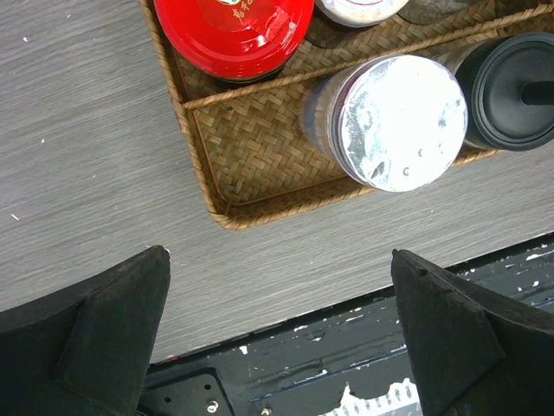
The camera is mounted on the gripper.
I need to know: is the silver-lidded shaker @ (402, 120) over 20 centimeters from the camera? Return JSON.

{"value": false}

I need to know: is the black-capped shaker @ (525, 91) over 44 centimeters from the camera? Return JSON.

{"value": false}

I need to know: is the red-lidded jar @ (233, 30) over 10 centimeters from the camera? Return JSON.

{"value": true}

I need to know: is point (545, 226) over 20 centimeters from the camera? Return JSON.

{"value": true}

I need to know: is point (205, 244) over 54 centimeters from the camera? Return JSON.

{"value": false}

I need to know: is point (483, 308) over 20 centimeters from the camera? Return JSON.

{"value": false}

